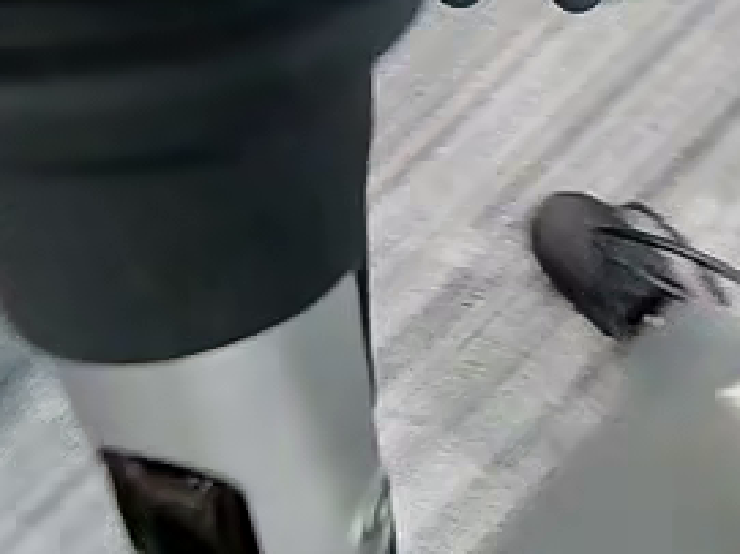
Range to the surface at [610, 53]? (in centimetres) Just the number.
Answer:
58.7
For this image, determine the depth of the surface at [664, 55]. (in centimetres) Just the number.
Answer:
57.8
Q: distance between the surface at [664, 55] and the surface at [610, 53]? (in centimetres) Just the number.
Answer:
3.9
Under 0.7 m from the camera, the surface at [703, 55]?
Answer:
yes
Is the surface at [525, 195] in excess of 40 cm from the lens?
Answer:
yes
